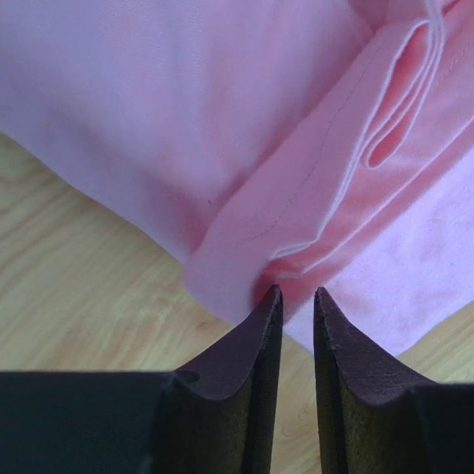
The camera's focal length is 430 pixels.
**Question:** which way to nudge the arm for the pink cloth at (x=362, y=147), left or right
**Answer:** right

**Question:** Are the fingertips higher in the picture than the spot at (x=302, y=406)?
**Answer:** yes

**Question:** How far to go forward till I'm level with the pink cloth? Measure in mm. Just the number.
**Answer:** 35

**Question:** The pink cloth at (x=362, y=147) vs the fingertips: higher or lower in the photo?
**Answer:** higher

